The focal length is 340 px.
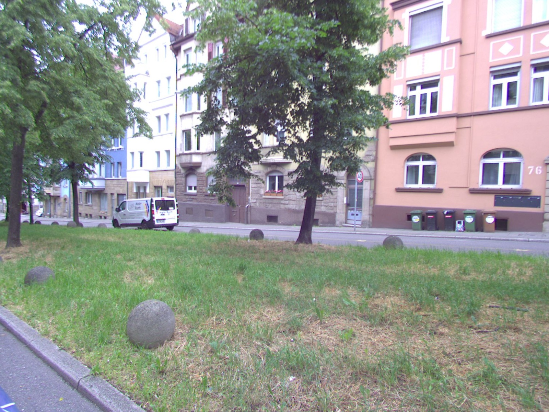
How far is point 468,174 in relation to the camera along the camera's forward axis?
15784mm

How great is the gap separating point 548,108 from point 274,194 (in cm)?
1394

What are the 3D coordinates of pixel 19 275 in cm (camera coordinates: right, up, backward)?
(-500, -133, -638)

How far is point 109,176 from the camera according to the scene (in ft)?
123

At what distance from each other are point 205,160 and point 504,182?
1946 centimetres

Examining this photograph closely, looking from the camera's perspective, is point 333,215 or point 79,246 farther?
point 333,215

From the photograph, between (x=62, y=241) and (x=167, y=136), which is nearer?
(x=62, y=241)

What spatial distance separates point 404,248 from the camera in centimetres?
826

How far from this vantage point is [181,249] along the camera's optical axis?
892 centimetres

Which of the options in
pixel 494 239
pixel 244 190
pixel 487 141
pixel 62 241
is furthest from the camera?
pixel 244 190

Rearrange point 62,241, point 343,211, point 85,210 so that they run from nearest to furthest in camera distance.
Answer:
point 62,241
point 343,211
point 85,210

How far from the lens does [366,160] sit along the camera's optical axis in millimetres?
7225

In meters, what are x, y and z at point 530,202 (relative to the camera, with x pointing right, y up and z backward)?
(10.24, 0.16, -14.47)

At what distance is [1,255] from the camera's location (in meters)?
9.29

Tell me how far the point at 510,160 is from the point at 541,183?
4.64 ft

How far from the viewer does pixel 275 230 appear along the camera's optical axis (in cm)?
1946

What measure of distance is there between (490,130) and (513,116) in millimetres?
918

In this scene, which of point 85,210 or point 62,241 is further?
point 85,210

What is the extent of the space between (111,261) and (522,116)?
16139 mm

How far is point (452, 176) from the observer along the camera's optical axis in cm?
1621

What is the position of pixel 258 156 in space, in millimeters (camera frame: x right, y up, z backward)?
(-406, 1172, -8335)

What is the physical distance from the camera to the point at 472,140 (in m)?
15.7

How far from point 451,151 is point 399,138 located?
2.38 meters
